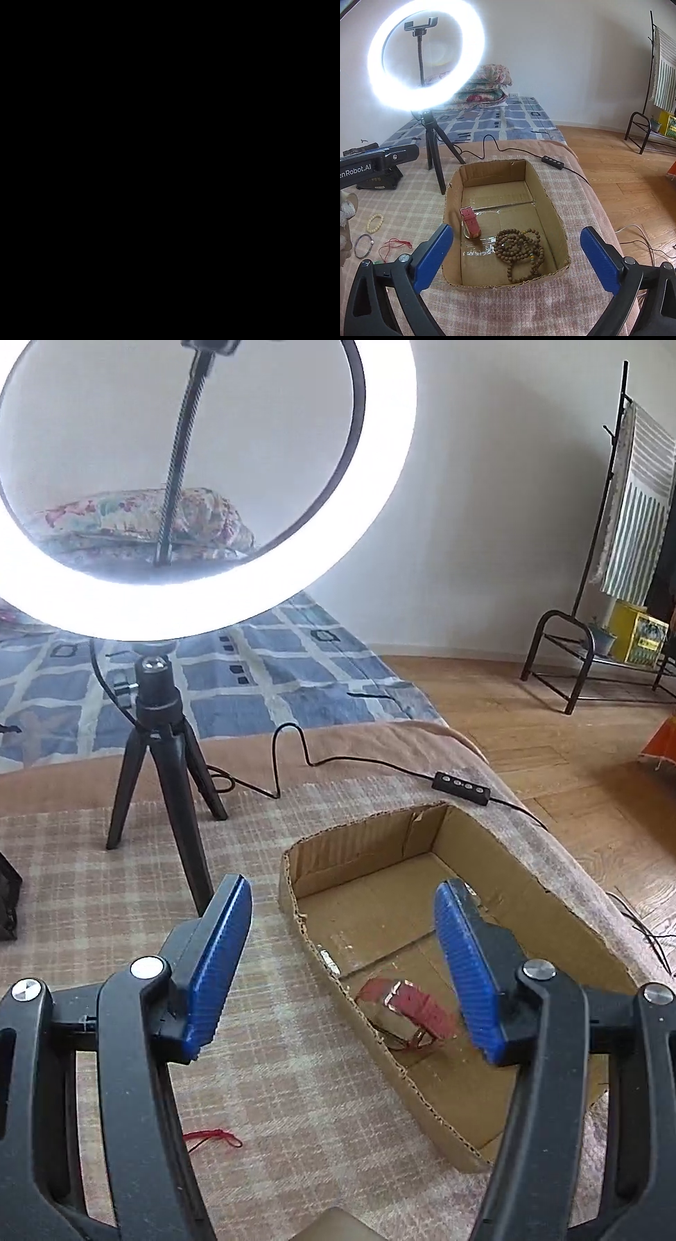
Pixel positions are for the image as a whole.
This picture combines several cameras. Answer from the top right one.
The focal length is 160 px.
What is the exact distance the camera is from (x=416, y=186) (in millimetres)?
394

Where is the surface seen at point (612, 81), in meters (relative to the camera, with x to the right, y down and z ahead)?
(1.136, -0.999, 1.296)

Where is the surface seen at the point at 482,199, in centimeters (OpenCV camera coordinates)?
(-5.5, 7.0, 34.0)

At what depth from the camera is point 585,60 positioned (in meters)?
1.219

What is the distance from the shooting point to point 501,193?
1.172 feet

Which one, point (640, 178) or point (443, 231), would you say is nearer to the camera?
point (443, 231)

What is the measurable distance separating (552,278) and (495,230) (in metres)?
0.141

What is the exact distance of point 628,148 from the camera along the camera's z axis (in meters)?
1.283

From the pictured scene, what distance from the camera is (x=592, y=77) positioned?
1.320 metres

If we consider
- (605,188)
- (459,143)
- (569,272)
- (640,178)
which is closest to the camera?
(569,272)

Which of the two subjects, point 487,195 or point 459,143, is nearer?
point 487,195

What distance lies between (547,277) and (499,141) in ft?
1.618

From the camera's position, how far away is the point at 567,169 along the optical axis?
434 mm

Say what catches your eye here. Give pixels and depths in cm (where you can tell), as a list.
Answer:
- red-strapped watch (470,224): 23.5 cm
- plaid blanket (405,206): 33.0 cm
- wooden bead necklace (519,251)
- cardboard box (550,206): 25.5 cm

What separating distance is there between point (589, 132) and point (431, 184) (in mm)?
1662

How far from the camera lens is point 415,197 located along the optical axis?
35.7 cm

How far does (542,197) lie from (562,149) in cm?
30.8

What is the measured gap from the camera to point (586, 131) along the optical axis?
1.578m
